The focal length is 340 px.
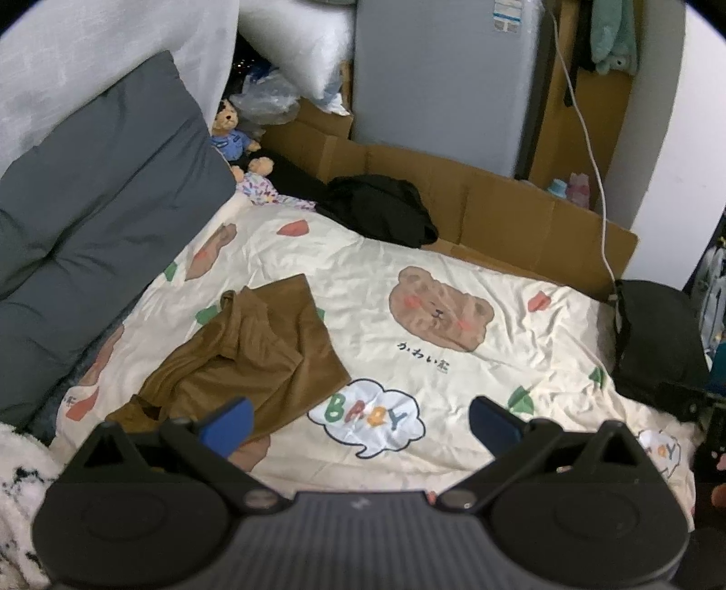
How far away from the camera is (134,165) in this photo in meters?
0.500

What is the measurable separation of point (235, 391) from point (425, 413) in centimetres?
30.1

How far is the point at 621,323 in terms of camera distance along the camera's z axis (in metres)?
0.593

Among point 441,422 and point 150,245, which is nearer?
point 441,422

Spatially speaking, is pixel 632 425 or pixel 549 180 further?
pixel 549 180

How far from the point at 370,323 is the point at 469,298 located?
9.05 inches

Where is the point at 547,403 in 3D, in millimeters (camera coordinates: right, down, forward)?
(324, 145, 516)

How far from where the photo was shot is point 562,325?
64.5cm

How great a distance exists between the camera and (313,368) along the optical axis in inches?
21.30

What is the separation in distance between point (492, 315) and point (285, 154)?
0.756 metres

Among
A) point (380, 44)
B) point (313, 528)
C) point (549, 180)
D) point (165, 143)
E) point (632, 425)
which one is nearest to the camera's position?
point (313, 528)

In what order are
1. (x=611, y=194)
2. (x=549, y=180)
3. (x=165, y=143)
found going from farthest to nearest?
(x=549, y=180) > (x=611, y=194) > (x=165, y=143)

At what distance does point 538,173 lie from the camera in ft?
2.974

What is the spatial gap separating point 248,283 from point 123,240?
0.292 meters

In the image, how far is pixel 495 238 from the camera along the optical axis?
80.8 centimetres

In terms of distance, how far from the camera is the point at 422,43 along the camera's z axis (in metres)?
0.601

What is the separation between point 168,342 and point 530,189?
849 mm

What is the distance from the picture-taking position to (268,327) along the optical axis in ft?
1.855

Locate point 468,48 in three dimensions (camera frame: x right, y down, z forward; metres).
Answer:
(0.245, -0.634, 0.565)

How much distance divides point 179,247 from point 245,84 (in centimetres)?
59.9

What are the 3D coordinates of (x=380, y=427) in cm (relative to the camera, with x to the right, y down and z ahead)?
(2.6, 16.0, 48.7)

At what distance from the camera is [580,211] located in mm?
635

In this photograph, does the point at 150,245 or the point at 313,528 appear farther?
the point at 150,245
